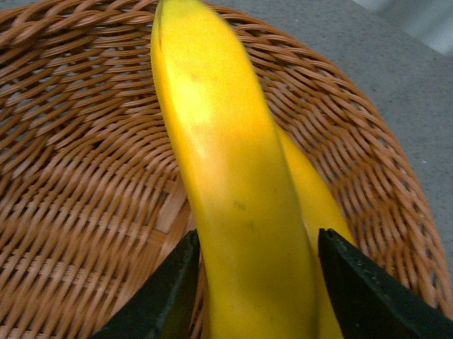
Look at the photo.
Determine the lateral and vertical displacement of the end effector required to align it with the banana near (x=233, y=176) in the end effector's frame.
Correction is 0.2 inches to the left and 1.1 inches up.

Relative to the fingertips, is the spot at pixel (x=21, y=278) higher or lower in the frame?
The spot at pixel (x=21, y=278) is lower in the frame.

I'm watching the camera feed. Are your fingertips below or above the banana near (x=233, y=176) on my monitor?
The fingertips appear below the banana near (x=233, y=176) in the picture.

